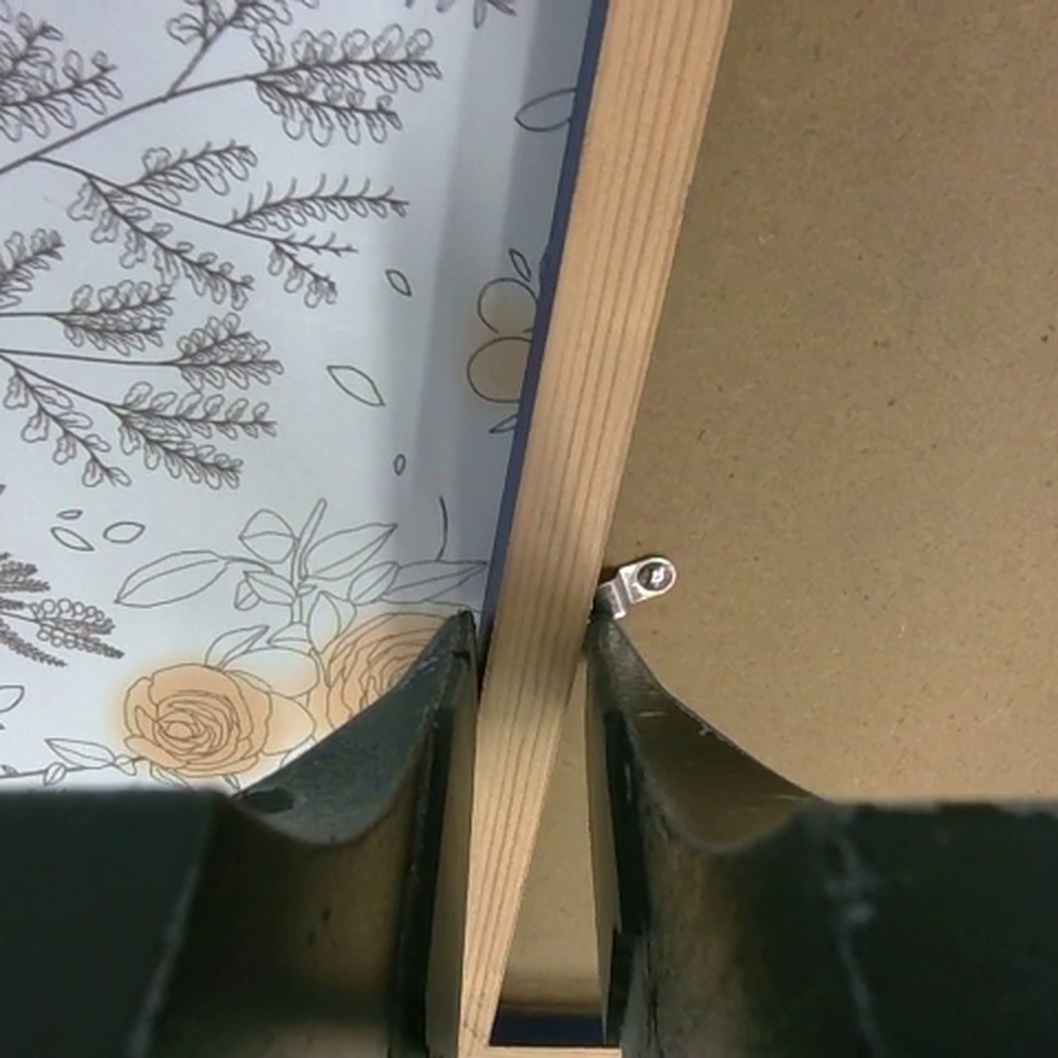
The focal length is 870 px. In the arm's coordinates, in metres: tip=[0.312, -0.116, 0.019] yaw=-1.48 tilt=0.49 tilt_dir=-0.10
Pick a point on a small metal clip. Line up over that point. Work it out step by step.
Small metal clip: pixel (646, 578)
Spot straight below the gripper: (532, 645)
Gap right in the image ≈ 0.021 m
Gap up in the image ≈ 0.008 m
Image right, in the arm's axes = (cos(yaw), sin(yaw)) = (cos(-1.48), sin(-1.48)) = (0.091, -0.996)
Image up, in the arm's axes = (-sin(yaw), cos(yaw)) = (0.996, 0.091)
Move = gap right * image right + gap up * image up = 0.021 * (0.091, -0.996) + 0.008 * (0.996, 0.091) = (0.010, -0.020) m
New position = tip + move = (0.312, -0.116) + (0.010, -0.020) = (0.322, -0.136) m
Length of the move = sqrt(0.010^2 + (-0.020)^2) = 0.022 m
Lined up already (within 0.02 m)? 0.022 >= 0.02, so no
